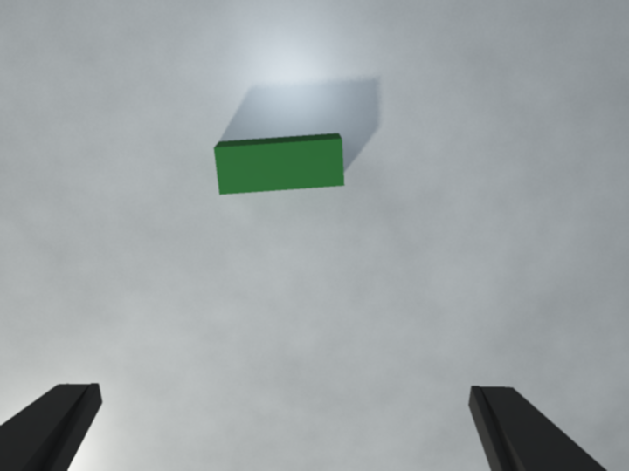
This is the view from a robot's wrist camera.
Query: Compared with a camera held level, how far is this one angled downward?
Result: Around 72 deg
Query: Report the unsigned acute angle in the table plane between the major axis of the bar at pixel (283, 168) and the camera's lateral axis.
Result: Around 4 deg
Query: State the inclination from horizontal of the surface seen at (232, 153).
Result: Around 0 deg
